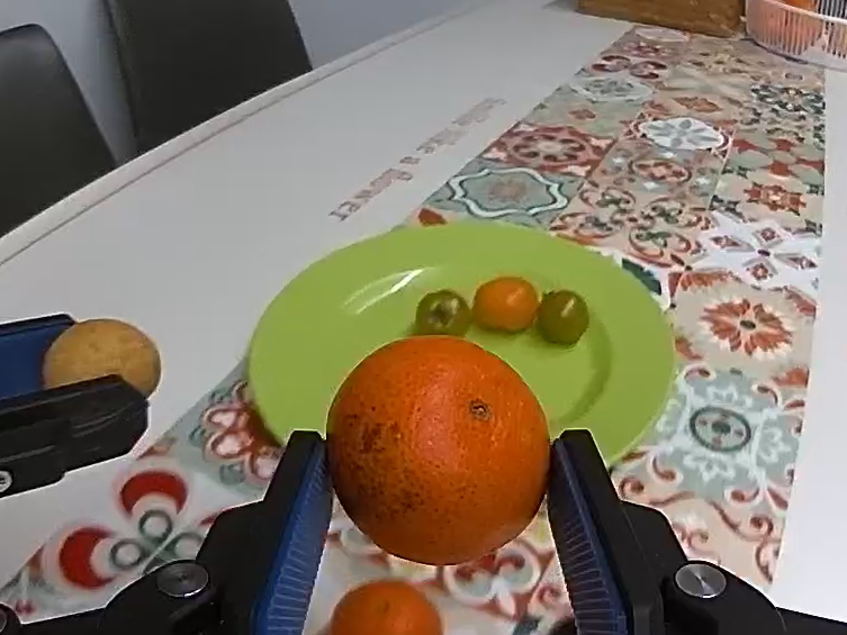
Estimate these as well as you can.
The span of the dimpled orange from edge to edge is 3.6 centimetres.
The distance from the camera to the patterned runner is 57.2 centimetres.
